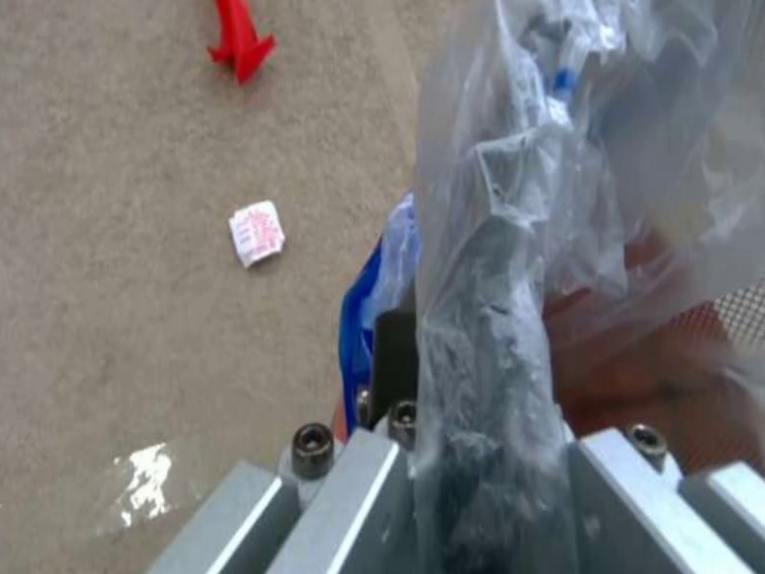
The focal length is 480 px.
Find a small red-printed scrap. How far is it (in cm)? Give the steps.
Pixel: (255, 232)
Edges: (232, 242), (281, 225)
Apparent size = sqrt((281 - 232)**2 + (242 - 225)**2) = 52 px
True size ~ 4.8 cm
Depth = focal length * true size / apparent size = 480 * 4.8 / 52 = 44.3 cm
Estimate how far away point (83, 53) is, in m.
0.49
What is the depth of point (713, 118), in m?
0.15
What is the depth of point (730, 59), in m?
0.14
